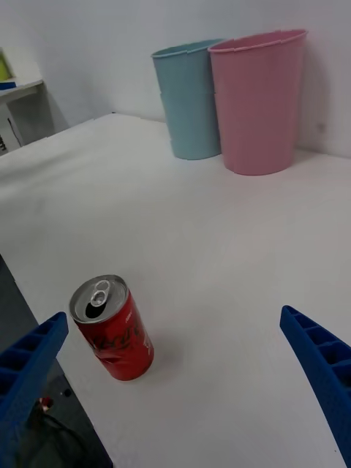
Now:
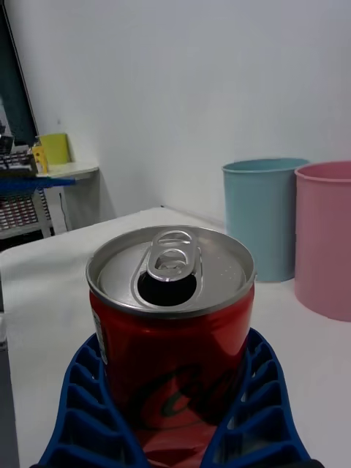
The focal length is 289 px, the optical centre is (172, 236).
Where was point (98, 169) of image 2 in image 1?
[42, 82]
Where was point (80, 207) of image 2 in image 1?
[33, 129]
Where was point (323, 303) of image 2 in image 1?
[239, 164]
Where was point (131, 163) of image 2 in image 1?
[75, 69]
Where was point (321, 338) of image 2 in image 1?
[236, 188]
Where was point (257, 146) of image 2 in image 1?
[187, 32]
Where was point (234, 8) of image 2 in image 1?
out of view
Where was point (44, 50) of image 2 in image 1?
out of view
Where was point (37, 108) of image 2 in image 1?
out of view
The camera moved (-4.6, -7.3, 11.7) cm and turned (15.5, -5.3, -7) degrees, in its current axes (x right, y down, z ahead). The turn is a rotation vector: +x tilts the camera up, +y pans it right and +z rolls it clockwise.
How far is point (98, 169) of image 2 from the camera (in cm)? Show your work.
Match in image 1: (42, 82)
Lens distortion: small
Without the rotation = (42, 82) rotated by (-15.5, 5.3, 7) degrees = (97, 164)
Disparity in y = 164 - 169 = -5 px, too small to triangulate
Depth ≈ 176.2 cm
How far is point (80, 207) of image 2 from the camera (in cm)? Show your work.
Match in image 1: (33, 129)
Lens distortion: small
Without the rotation = (33, 129) rotated by (-15.5, 5.3, 7) degrees = (80, 201)
Disparity in y = 201 - 207 = -6 px, too small to triangulate
Depth ≈ 248.2 cm
